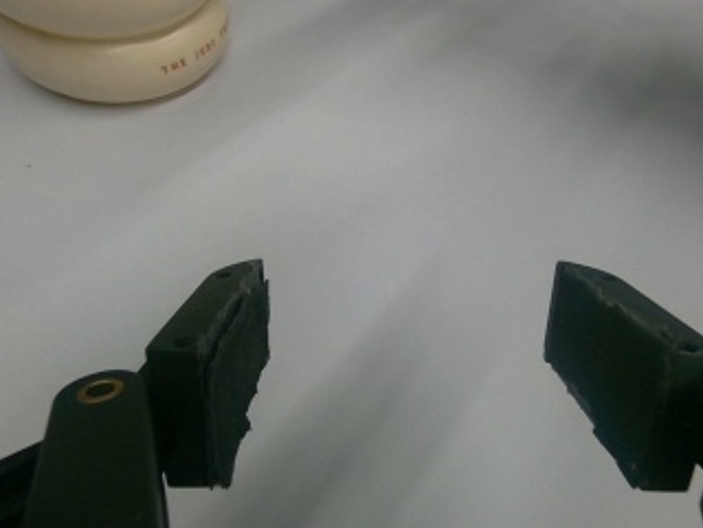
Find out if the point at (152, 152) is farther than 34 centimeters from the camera no
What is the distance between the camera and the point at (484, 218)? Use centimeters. 21.9 centimeters
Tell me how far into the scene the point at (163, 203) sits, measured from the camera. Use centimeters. 20.0 centimeters
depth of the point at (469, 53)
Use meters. 0.286 meters
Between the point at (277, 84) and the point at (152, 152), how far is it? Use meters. 0.075 meters
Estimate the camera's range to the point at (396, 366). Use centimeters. 17.6 centimeters
